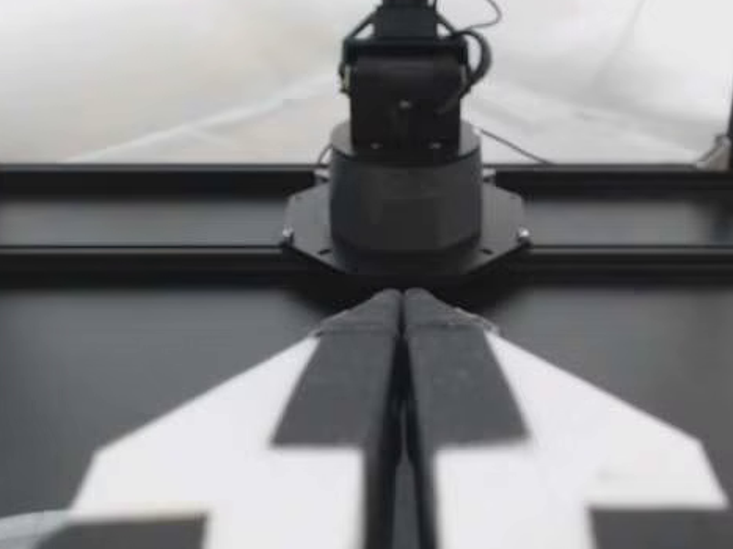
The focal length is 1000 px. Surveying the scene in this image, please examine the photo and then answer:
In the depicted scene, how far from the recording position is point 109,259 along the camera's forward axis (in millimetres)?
797

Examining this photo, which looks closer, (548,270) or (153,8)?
(548,270)

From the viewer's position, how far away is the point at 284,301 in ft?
2.478

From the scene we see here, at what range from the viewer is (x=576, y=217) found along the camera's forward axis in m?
0.870

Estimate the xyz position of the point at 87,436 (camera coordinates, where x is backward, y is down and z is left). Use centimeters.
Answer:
(-62.0, 9.9, 17.0)

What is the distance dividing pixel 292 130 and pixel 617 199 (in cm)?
34.7

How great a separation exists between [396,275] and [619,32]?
0.420 meters

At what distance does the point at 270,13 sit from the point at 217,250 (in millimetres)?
311

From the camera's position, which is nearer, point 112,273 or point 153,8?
point 112,273

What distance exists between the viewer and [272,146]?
3.438 ft

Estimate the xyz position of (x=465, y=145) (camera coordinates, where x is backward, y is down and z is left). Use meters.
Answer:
(-0.770, -0.100, -0.076)

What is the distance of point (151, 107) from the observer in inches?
40.16

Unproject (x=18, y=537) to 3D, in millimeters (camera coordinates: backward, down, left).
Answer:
(-522, 135, 178)

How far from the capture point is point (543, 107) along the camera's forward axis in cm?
104.9

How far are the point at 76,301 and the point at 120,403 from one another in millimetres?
143

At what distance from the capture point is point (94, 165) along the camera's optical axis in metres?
0.956

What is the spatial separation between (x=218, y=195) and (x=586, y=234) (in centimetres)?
33.5

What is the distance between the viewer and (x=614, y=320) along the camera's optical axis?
71.9 cm

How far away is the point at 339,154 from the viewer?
29.86 inches

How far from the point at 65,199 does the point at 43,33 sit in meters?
0.172

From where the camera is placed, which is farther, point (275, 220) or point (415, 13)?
point (275, 220)
